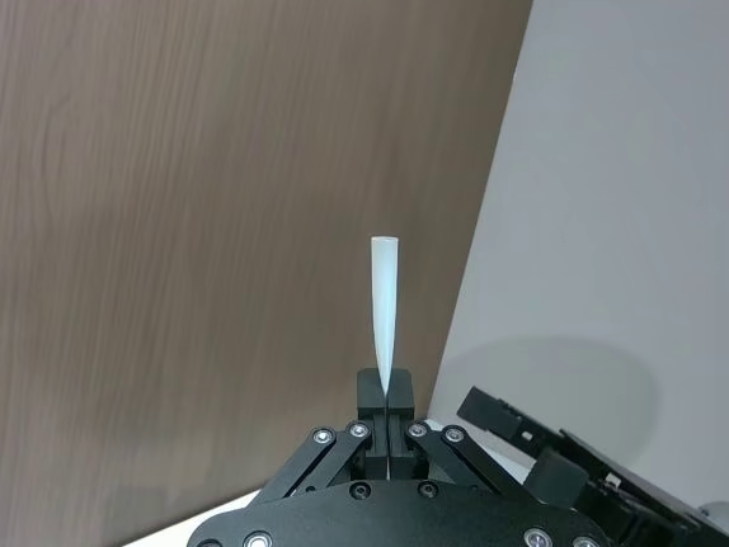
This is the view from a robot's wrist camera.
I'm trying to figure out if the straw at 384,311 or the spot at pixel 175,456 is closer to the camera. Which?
the straw at 384,311
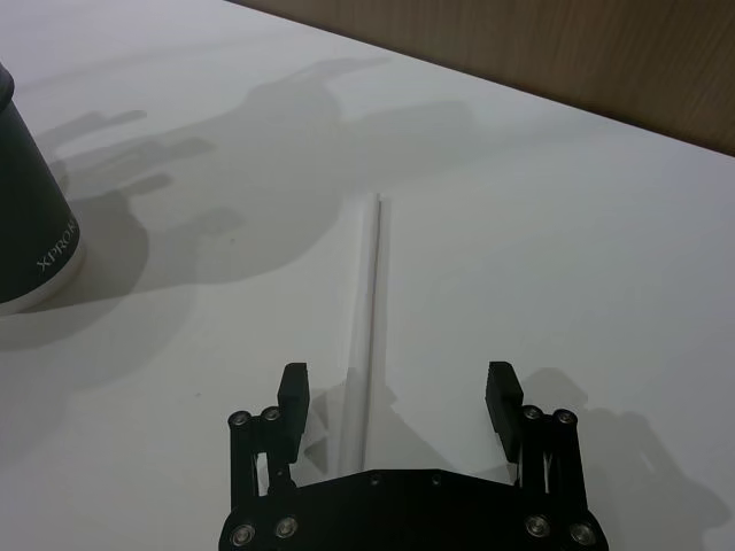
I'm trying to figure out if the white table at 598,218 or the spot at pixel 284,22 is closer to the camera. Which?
the white table at 598,218
